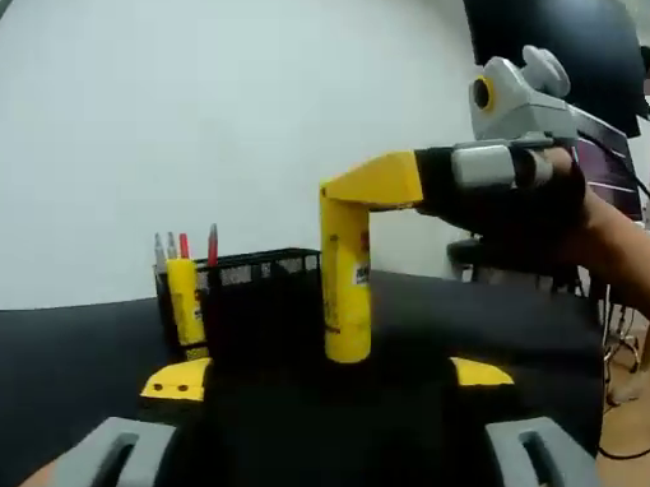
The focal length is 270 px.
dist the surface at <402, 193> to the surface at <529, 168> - 7 cm
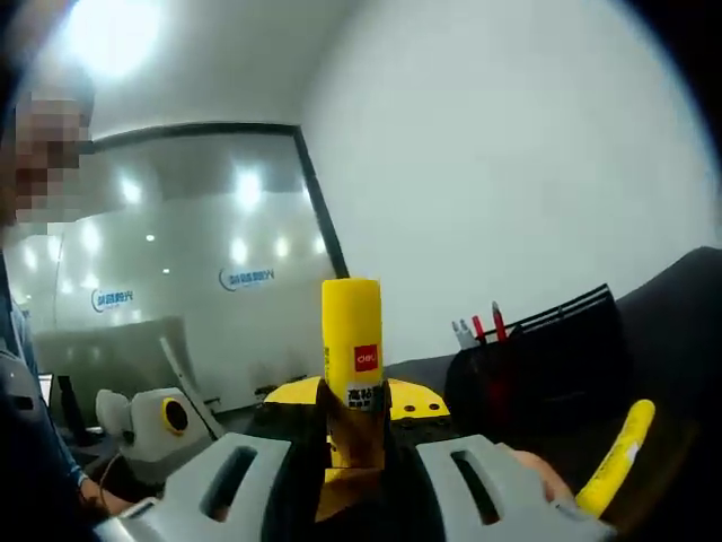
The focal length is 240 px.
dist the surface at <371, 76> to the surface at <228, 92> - 96 cm
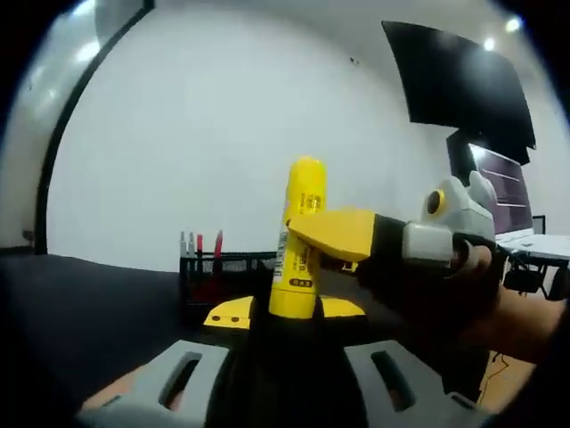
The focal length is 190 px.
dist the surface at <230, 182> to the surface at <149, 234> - 34 cm
